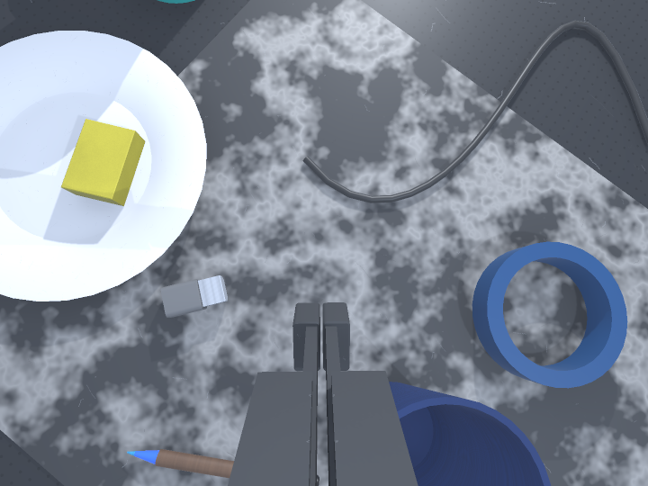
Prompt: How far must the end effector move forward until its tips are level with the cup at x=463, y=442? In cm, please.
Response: 5.3 cm

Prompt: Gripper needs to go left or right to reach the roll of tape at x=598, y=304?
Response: right

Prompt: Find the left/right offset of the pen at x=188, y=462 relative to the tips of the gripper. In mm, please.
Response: left: 86 mm

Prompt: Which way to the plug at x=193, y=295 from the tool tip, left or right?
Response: left

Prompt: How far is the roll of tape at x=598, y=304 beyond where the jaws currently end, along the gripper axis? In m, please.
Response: 0.120 m

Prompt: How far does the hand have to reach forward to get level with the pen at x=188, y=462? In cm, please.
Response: 7.1 cm

